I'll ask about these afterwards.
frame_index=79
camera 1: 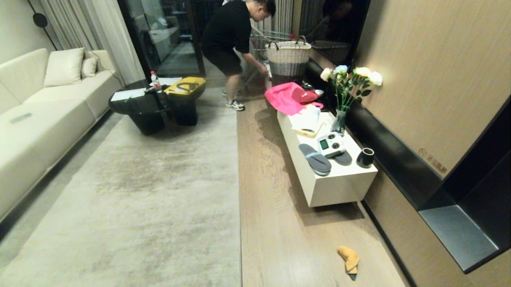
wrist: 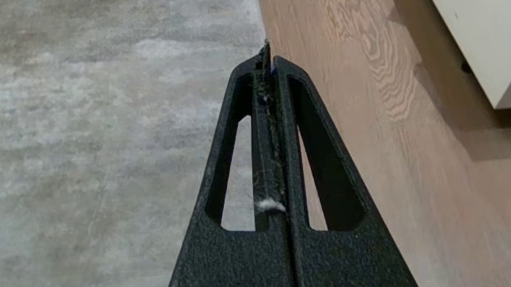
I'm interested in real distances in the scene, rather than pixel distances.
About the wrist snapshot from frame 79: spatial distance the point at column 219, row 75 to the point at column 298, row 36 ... 29 centimetres.
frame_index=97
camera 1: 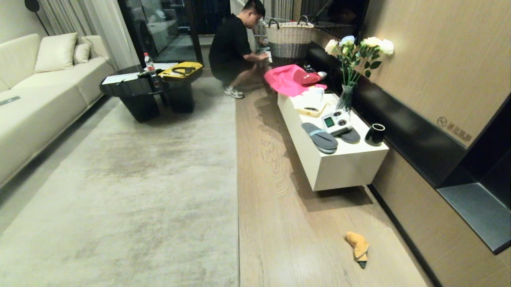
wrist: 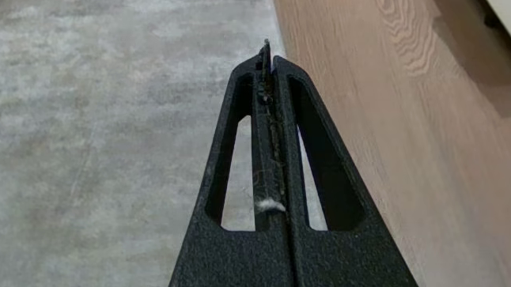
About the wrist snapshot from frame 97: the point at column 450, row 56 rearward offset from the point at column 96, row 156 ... 21 centimetres.
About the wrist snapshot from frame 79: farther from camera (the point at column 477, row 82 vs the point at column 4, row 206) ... The point at column 477, row 82.
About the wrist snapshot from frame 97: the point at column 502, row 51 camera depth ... 123 centimetres.
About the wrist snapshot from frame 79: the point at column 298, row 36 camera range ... 146 centimetres.
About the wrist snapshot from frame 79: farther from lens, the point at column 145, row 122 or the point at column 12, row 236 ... The point at column 145, row 122.
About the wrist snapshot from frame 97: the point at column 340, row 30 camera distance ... 125 centimetres.
